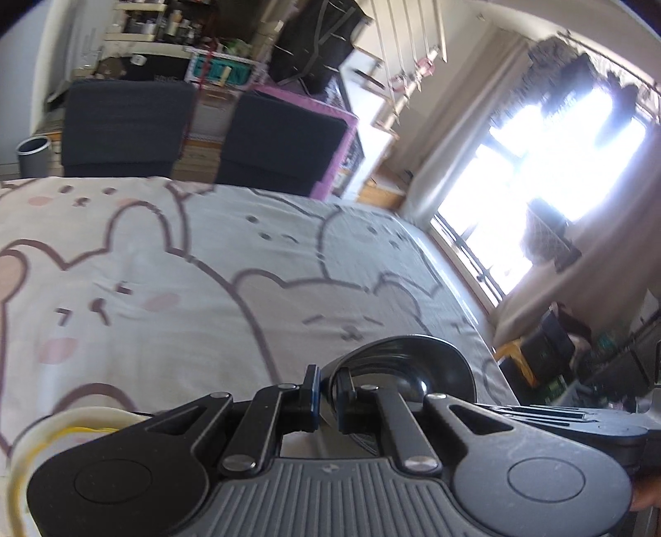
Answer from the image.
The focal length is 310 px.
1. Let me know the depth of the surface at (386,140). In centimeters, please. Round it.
roughly 216 centimeters
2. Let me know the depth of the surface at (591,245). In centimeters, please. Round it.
roughly 134 centimeters
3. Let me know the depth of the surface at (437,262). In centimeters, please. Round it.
roughly 257 centimeters
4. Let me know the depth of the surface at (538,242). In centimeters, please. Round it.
roughly 144 centimeters
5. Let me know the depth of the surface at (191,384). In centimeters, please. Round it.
roughly 28 centimeters
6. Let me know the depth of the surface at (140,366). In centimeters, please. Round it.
roughly 27 centimeters
